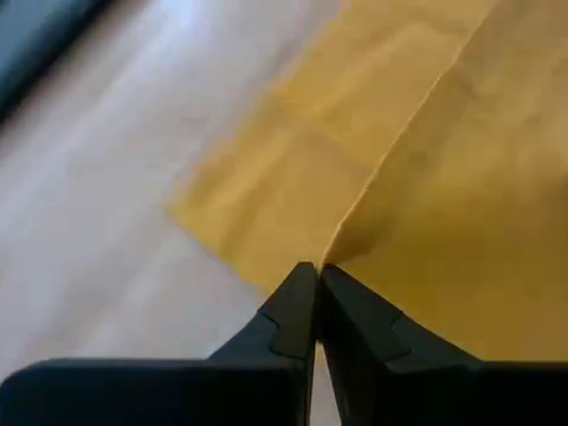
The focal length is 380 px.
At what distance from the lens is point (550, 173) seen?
222 millimetres

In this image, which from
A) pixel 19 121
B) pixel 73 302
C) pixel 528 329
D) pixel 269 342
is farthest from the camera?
pixel 19 121

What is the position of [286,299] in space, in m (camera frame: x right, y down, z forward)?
(0.001, 0.018, 0.080)

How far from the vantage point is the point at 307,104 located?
0.28 metres

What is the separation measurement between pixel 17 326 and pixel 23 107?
0.18m

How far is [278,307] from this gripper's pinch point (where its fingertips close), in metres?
0.03

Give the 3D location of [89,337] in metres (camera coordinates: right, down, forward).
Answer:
(-0.135, 0.087, 0.261)

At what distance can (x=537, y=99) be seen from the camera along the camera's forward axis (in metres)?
0.24

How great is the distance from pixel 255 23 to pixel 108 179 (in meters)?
0.17

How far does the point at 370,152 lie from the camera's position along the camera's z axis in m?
0.25

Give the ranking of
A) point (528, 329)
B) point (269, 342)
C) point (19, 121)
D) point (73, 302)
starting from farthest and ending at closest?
point (19, 121) → point (73, 302) → point (528, 329) → point (269, 342)

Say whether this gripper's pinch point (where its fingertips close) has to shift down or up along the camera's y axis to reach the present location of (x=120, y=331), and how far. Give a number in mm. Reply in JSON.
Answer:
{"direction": "down", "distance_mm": 61}

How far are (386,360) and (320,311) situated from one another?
3.5 cm

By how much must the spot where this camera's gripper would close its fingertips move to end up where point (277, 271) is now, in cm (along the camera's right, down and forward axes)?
(-1.3, 1.8, 14.0)

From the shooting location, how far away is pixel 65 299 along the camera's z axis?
10.69 inches

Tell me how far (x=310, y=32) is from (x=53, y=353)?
299 mm

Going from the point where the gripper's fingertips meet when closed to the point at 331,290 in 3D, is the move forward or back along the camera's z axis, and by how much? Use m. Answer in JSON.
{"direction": "back", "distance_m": 0.022}

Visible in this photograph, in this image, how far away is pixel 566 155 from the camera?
0.22 metres

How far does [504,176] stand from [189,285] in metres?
0.21

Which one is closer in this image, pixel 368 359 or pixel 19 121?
pixel 368 359

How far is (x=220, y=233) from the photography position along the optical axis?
262mm

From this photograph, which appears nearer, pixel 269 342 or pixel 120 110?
pixel 269 342

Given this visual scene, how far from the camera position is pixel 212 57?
30.1 cm

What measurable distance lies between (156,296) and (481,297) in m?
0.20

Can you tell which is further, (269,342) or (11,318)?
(11,318)

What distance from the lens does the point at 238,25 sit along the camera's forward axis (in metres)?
0.30

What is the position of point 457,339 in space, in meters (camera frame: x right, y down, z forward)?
(0.096, 0.070, 0.213)
